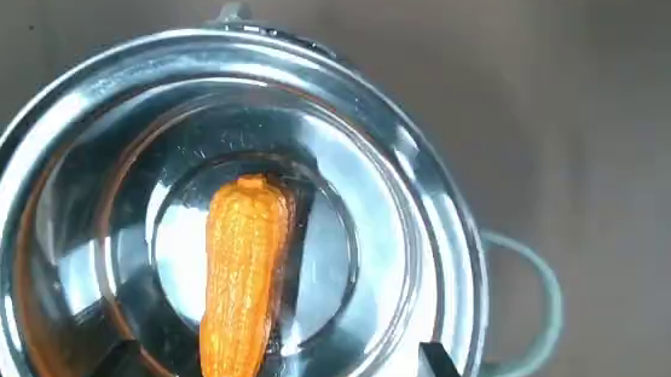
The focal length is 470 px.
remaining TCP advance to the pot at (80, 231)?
Something like 0.122 m.
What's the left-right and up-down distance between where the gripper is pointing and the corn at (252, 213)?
Approximately 0.022 m to the left and 0.027 m up.
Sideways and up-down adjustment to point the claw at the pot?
Translate 0.127 m to the left and 0.011 m up.
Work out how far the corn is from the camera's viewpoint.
0.248 m from the camera.
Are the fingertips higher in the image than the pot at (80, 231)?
No.
